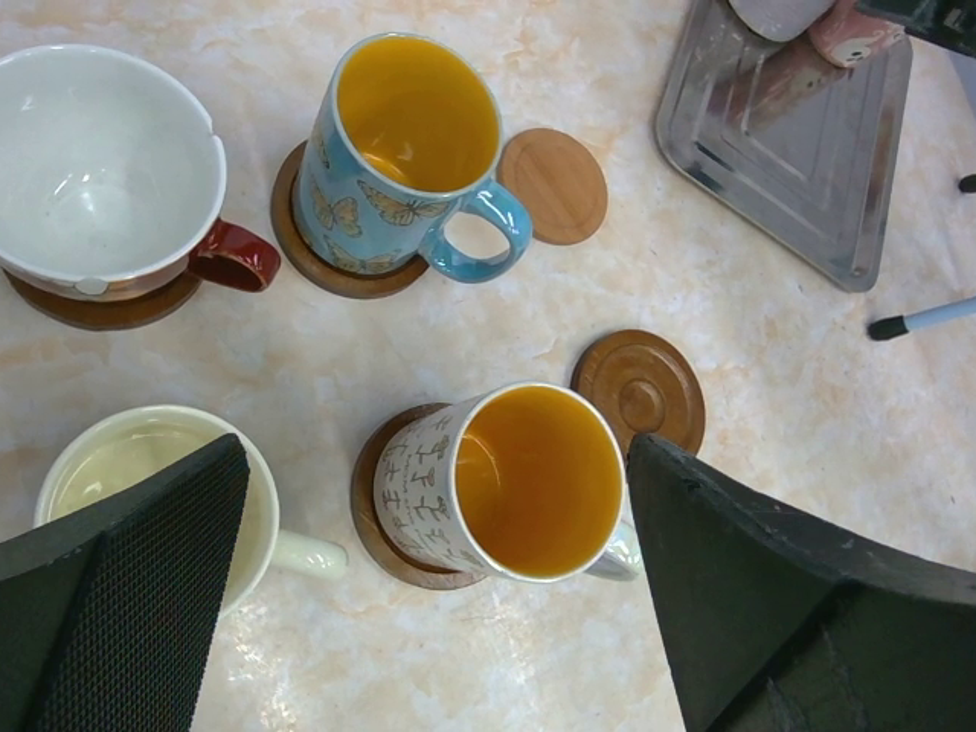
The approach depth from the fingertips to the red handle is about 0.15 metres.
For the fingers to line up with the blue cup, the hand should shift 0.02 metres left.
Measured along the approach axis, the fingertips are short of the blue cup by 0.25 metres.
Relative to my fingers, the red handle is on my left.
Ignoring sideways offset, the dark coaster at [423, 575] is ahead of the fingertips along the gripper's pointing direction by 0.07 metres.
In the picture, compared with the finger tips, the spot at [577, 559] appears lower.
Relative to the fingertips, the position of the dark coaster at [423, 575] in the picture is lower.
